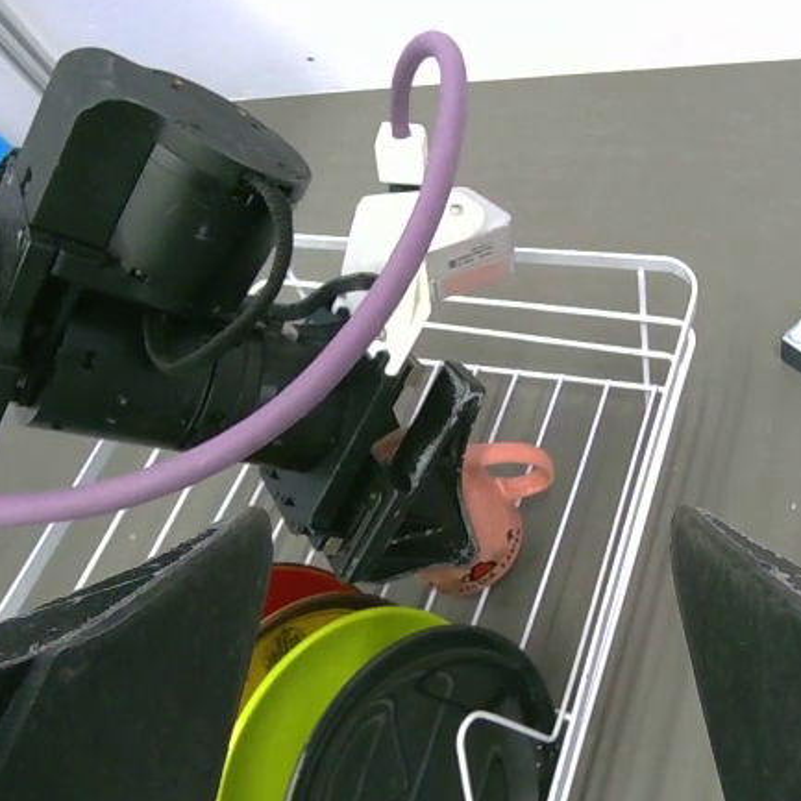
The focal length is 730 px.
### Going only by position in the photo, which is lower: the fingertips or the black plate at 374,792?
The black plate at 374,792.

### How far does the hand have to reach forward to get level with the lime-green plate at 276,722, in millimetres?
About 13 millimetres.

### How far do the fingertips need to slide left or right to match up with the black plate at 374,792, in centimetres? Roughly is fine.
Left 4 centimetres.

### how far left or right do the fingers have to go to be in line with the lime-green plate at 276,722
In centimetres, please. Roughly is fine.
Left 8 centimetres.

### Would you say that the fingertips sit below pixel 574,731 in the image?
No.

